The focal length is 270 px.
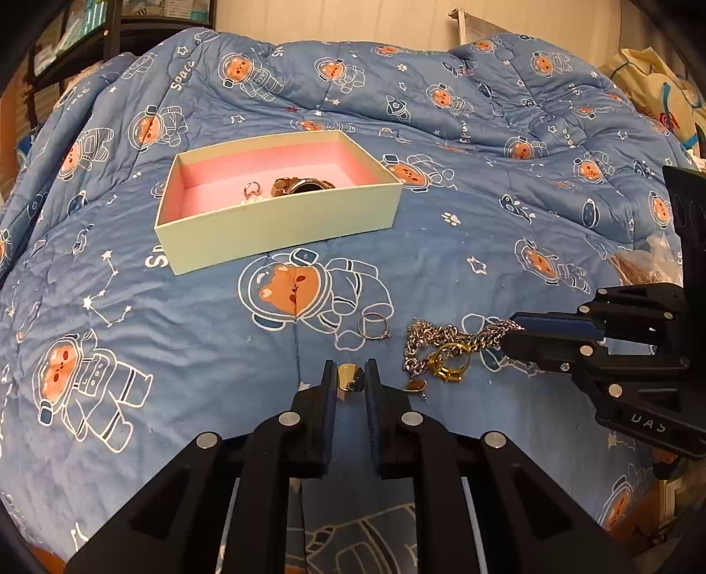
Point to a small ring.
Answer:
(252, 189)

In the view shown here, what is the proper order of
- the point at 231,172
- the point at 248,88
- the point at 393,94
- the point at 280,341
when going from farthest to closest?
1. the point at 393,94
2. the point at 248,88
3. the point at 231,172
4. the point at 280,341

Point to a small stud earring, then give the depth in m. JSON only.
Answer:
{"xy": [417, 387], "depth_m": 0.141}

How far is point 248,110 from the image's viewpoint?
15.11 inches

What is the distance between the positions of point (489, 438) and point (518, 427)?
8.9 cm

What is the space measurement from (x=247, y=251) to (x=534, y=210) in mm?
380

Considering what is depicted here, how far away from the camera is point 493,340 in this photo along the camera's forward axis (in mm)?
133

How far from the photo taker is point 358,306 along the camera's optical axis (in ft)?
0.59

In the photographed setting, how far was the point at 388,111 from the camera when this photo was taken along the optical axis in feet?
1.45

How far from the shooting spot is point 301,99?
41.2cm

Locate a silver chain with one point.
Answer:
(446, 337)

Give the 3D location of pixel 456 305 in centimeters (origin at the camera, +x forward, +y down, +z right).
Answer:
(18.5, 0.6, 7.5)

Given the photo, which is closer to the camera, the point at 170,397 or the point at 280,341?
the point at 170,397

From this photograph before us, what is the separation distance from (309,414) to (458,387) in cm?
9.7

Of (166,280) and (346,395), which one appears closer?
(346,395)

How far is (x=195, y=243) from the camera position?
16.9 centimetres

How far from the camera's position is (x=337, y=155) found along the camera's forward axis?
0.30 m

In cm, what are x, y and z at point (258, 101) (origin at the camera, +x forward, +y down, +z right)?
(38.1, -36.1, -17.2)

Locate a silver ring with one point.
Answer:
(374, 326)

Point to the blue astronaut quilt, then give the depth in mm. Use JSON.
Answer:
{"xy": [441, 247], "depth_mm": 228}

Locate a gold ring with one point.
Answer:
(449, 361)

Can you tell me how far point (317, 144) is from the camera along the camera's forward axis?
290 mm

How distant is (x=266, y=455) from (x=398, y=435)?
0.04 m
